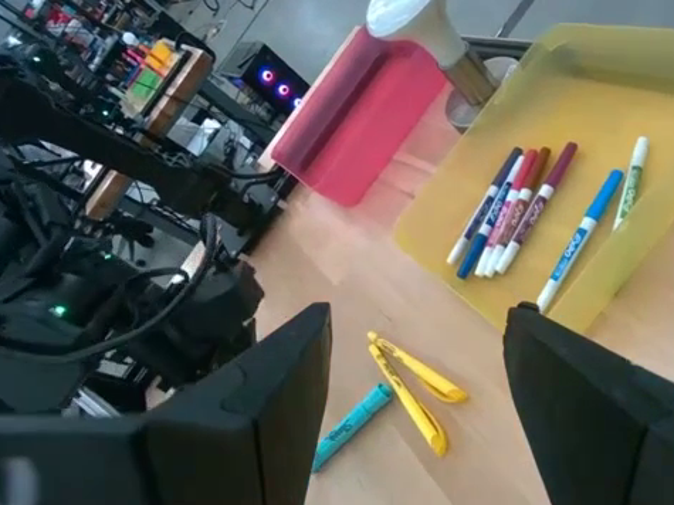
> If someone wants to set a spoon beside the green marker at [634, 172] on the side opposite the gripper, which side, right or left, in the camera's view should they use?
right
> If the camera were level and pointing due south, would the green marker at [634, 172] be toward the west or east?
west
